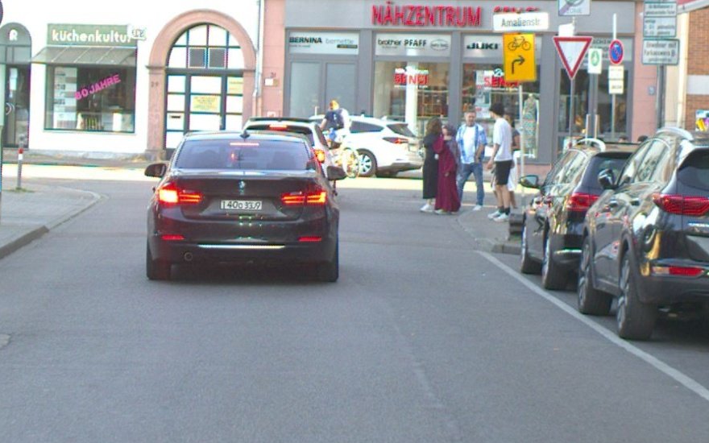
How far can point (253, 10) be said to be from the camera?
71623mm

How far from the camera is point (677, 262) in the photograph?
2056 centimetres

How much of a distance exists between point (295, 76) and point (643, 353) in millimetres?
51237

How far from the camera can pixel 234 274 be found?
2731 centimetres

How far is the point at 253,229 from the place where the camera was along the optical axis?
24712 millimetres

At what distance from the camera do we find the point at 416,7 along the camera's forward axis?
69757mm

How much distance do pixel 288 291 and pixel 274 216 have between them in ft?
2.31

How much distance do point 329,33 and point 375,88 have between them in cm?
188

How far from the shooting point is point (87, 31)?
7339cm

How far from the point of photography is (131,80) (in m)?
72.9

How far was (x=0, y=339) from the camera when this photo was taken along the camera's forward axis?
64.7ft

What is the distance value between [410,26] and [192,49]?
6.22m

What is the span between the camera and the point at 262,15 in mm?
71532

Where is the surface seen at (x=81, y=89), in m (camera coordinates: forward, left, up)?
(73.89, 7.33, 3.53)

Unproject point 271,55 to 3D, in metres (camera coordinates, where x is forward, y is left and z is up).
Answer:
(71.45, 2.16, 4.29)

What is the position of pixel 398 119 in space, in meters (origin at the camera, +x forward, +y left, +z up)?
(65.87, -1.05, 2.42)
